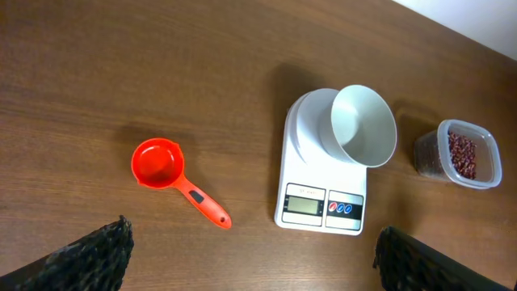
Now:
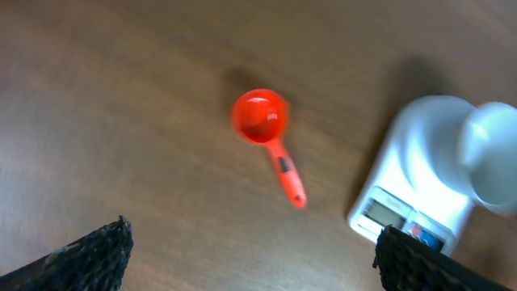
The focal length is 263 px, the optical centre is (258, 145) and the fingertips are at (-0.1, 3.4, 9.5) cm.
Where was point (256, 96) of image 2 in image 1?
[149, 146]
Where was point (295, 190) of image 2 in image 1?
[216, 214]
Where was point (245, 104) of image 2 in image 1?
[142, 156]
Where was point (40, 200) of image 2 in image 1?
out of view
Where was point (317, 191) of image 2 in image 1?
[238, 207]
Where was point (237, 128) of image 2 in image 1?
[140, 181]
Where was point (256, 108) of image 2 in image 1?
[153, 157]
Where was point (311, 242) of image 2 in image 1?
[250, 253]
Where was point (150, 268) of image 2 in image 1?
out of view
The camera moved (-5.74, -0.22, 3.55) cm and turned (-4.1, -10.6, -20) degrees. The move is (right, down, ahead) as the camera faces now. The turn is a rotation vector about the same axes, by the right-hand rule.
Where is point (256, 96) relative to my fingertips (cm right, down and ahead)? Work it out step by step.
Same point in image 1: (149, 146)
Lens distortion: small
Corrected for the turn = (149, 146) rotated by (4.1, 10.6, 20) degrees = (210, 100)
Shift in x = 210 − 256 = -46 px
Pixels from centre = 210 − 258 = -48 px
Depth = (focal length × move right − pixels from centre × move ahead) ÷ shift = (263 × (-5.74) − (-48) × 3.55) ÷ (-46) = (-1509.62 − (-170.4)) ÷ (-46) = -1339.22 ÷ (-46) = 29.1 cm
Right of the camera = (x − centre x) × depth ÷ focal length = (256 − 258) × 29.1 ÷ 263 = -0.2 cm
Down from the camera = (y − centre y) × depth ÷ focal length = (96 − 145) × 29.1 ÷ 263 = -5.4 cm
Offset = (right, down, depth) − fingertips = (-0.2, -5.4, 29.1) − (-0.1, 3.4, 9.5) = (-0.1, -8.8, 19.6) cm
Is that point where the fingertips would close? no
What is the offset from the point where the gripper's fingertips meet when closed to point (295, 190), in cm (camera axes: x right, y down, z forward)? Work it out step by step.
Same point in image 1: (216, 214)
Lens distortion: small
Corrected for the turn = (216, 214) rotated by (4.1, 10.6, 20) degrees = (247, 184)
Shift in x = 247 − 295 = -48 px
Pixels from centre = 247 − 258 = -11 px
Depth = (focal length × move right − pixels from centre × move ahead) ÷ shift = (263 × (-5.74) − (-11) × 3.55) ÷ (-48) = (-1509.62 − (-39.05)) ÷ (-48) = -1470.57 ÷ (-48) = 30.6 cm
Right of the camera = (x − centre x) × depth ÷ focal length = (295 − 258) × 30.6 ÷ 263 = 4.3 cm
Down from the camera = (y − centre y) × depth ÷ focal length = (190 − 145) × 30.6 ÷ 263 = 5.2 cm
Offset = (right, down, depth) − fingertips = (4.3, 5.2, 30.6) − (-0.1, 3.4, 9.5) = (4.4, 1.8, 21.1) cm
Is that point where the fingertips would close? no
